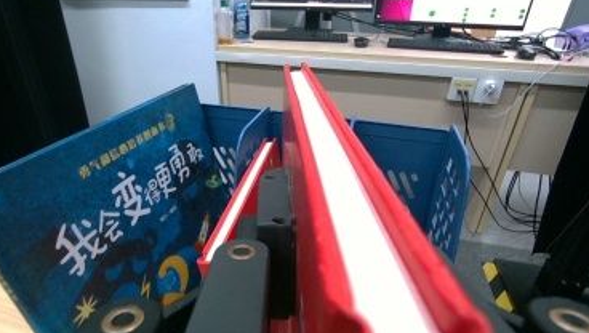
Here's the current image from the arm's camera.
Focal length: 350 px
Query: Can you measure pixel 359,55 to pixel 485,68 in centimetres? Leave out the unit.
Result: 45
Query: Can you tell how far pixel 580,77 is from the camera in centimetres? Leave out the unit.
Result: 123
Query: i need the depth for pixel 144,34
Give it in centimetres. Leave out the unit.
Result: 149
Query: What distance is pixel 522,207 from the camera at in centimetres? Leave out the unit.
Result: 167
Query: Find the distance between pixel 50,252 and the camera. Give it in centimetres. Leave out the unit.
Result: 19
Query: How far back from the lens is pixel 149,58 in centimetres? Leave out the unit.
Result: 154
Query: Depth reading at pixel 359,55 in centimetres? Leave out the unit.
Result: 138
